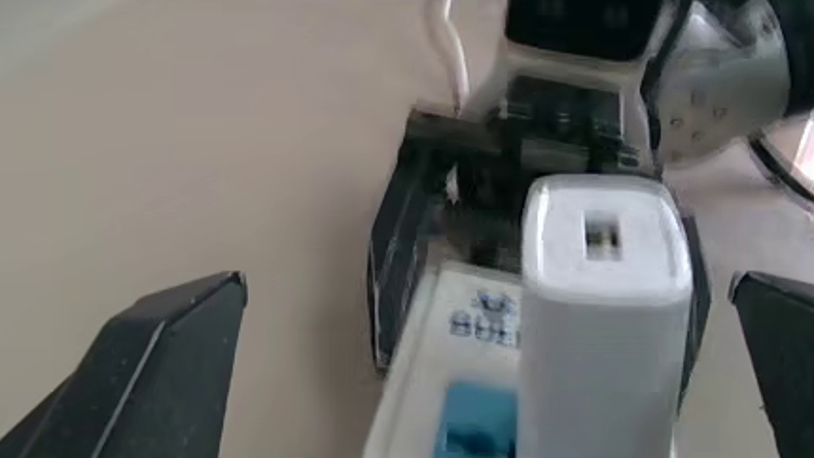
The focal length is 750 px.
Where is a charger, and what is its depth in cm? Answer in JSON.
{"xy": [604, 356], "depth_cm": 10.0}
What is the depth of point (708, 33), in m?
0.291
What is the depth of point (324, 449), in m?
0.184
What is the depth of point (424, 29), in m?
0.551
